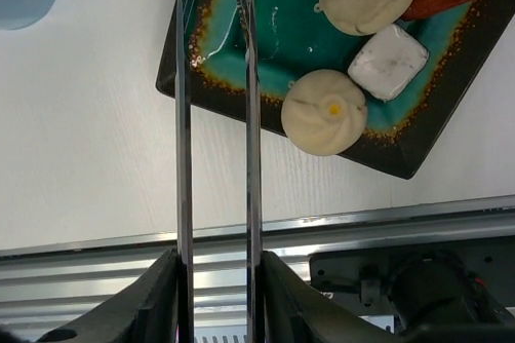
> From the viewpoint of someone looking back toward the camera, is the white cube @ (x=389, y=62) on their left or right?
left
> Which side should I shove the dark teal-centred plate @ (x=404, y=152) from, left or right, so it slides out of the frame across the more distant side edge?
right
> Panning which way, left or right, would be a mistake if you want the white cube @ (x=389, y=62) centred in the shot?
left
